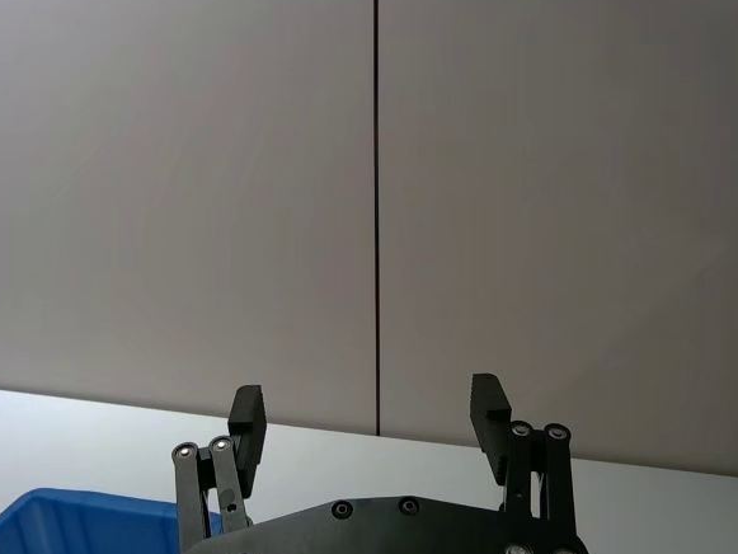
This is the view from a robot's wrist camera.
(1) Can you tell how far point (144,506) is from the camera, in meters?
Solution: Looks like 0.390 meters.
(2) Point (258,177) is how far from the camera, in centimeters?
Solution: About 53.3 centimeters from the camera.
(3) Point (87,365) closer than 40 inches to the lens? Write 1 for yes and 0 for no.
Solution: 1
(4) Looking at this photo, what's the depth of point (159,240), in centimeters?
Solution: Around 58.2 centimeters.
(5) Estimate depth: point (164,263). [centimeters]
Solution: Its depth is about 59.1 centimeters.
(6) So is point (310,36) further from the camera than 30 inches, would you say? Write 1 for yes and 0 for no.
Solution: 0
